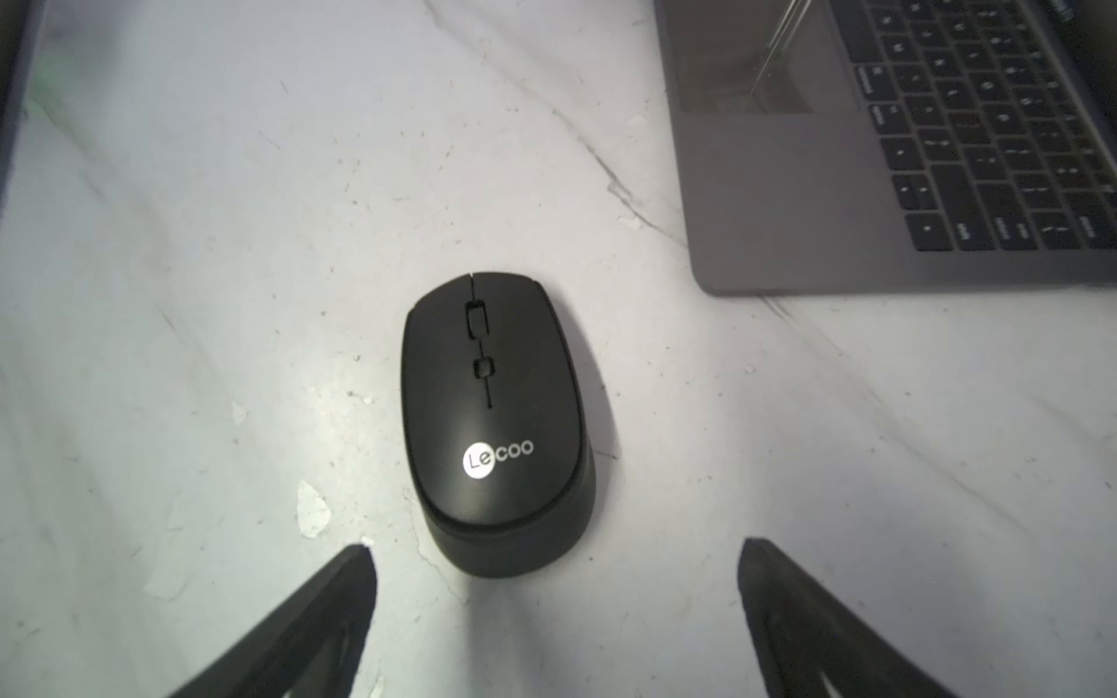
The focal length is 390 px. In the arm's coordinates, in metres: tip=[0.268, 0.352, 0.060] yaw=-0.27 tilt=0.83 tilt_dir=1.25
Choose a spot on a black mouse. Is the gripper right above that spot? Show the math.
Black mouse: pixel (494, 417)
Spot straight below the gripper: (549, 551)
Gap right in the picture ≈ -0.018 m
Gap up in the picture ≈ 0.035 m
Picture right, in the arm's axes = (cos(yaw), sin(yaw)) = (cos(-0.27), sin(-0.27)) = (0.964, -0.267)
Picture up, in the arm's axes = (-sin(yaw), cos(yaw)) = (0.267, 0.964)
Move = gap right · picture right + gap up · picture up = -0.018 · (0.964, -0.267) + 0.035 · (0.267, 0.964) = (-0.008, 0.039) m
Goal = tip + move = (0.268, 0.352) + (-0.008, 0.039) = (0.260, 0.391) m
Distance to move = √((-0.008)² + 0.039²) = 0.040 m
Lined up (within 0.02 m)? 0.040 ≥ 0.02, so no
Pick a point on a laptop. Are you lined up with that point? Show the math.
Laptop: pixel (893, 136)
Spot straight below the gripper: (549, 551)
Gap right in the picture ≈ 0.158 m
Gap up in the picture ≈ 0.163 m
Picture right, in the arm's axes = (cos(yaw), sin(yaw)) = (cos(-0.27), sin(-0.27)) = (0.964, -0.267)
Picture up, in the arm's axes = (-sin(yaw), cos(yaw)) = (0.267, 0.964)
Move = gap right · picture right + gap up · picture up = 0.158 · (0.964, -0.267) + 0.163 · (0.267, 0.964) = (0.196, 0.115) m
Goal = tip + move = (0.268, 0.352) + (0.196, 0.115) = (0.464, 0.467) m
Distance to move = √(0.196² + 0.115²) = 0.227 m
Lined up (within 0.02 m)? 0.227 ≥ 0.02, so no
